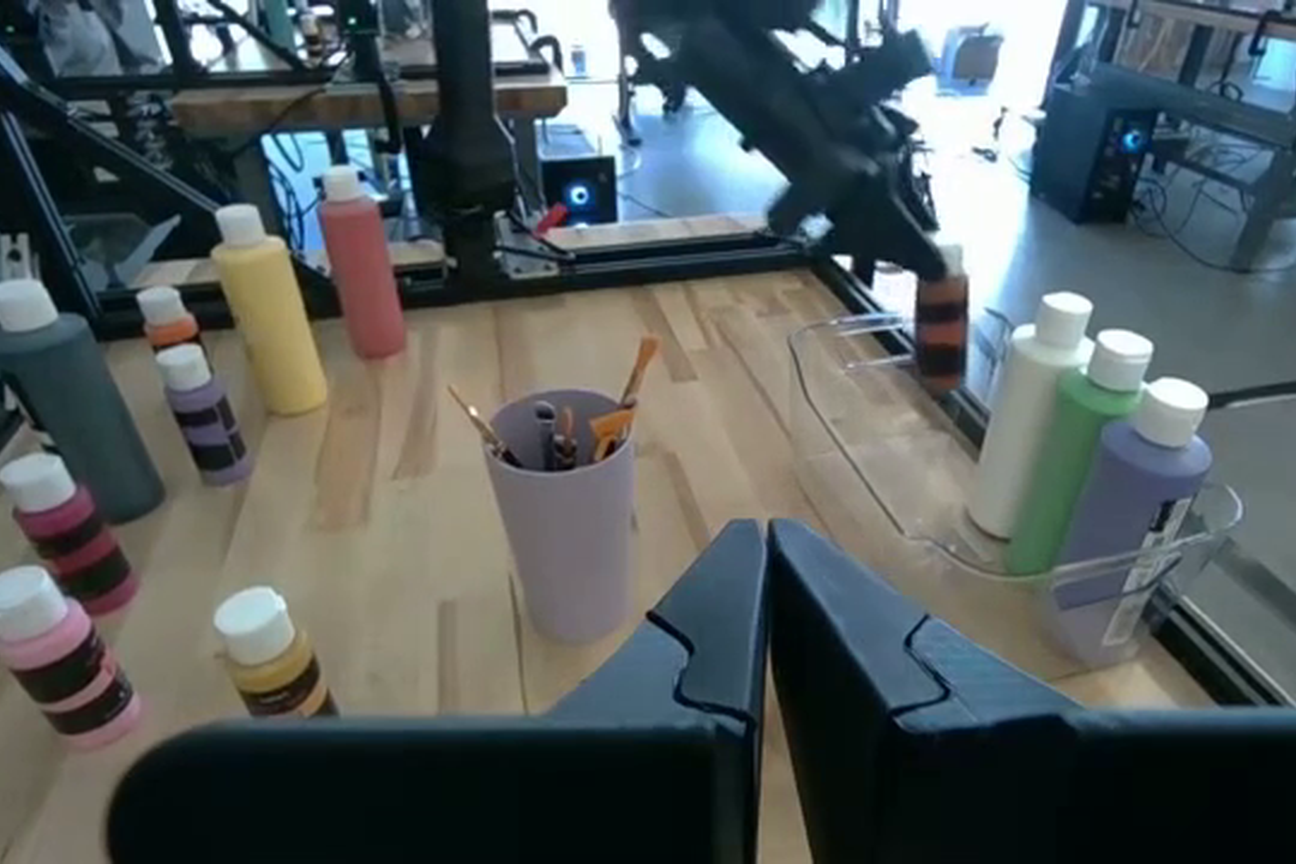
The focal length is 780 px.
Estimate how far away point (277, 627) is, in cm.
33.3
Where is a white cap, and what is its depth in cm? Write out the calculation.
Pixel: (20, 601)
Opposite edges: (1, 574), (40, 634)
Size in pixels = √((40 - 1)² + (634 - 574)²) = 72 px
Physical size ≈ 3.2 cm
Distance = focal length × physical size / size in pixels = 780 × 3.2 / 72 = 34.7 cm
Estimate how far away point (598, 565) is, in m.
0.41
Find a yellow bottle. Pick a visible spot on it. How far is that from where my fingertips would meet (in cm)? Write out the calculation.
Where the fingertips would meet: pixel (781, 558), depth ≈ 10.9 cm
Yellow bottle: pixel (255, 265), depth ≈ 55.7 cm
Ahead = object depth - fingertip depth = 55.7 - 10.9 = 44.8 cm
Right of the fingertips ≈ -33.6 cm
Down from the fingertips ≈ -13.5 cm
Distance = √(ahead² + right² + down²) = √(44.8² + (-33.6)² + (-13.5)²) = 57.6 cm
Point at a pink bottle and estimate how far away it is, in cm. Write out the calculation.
Pixel: (351, 212)
Opposite edges: (339, 167), (381, 357)
Size in pixels = √((381 - 339)² + (357 - 167)²) = 195 px
Physical size ≈ 16.5 cm
Distance = focal length × physical size / size in pixels = 780 × 16.5 / 195 = 66.0 cm
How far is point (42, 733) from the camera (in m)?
0.39
